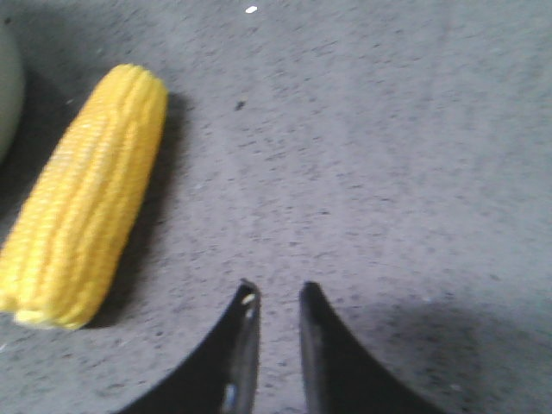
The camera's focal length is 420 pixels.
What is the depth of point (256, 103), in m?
0.285
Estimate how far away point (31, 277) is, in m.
0.186
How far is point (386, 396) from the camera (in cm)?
6.6
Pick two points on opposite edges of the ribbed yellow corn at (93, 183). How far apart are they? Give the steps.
True size ≈ 15.2 cm
Endpoints: (30, 325), (145, 70)
Apparent size = sqrt((145 - 30)^2 + (325 - 70)^2) = 280 px
